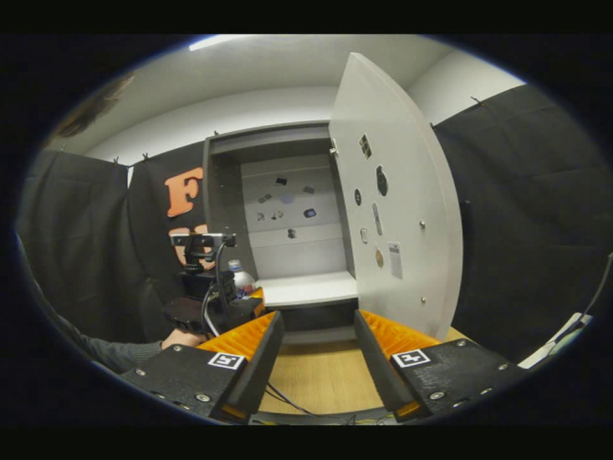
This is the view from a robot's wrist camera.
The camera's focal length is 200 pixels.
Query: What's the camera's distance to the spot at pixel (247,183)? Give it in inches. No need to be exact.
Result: 33 in
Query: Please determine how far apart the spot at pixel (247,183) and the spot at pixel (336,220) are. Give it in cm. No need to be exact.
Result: 46 cm
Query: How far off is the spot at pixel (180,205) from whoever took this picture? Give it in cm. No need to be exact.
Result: 94 cm
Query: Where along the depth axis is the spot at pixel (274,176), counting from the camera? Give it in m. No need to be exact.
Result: 0.85 m
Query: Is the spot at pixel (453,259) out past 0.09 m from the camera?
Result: Yes
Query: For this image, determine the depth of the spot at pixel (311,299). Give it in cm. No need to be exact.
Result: 56 cm
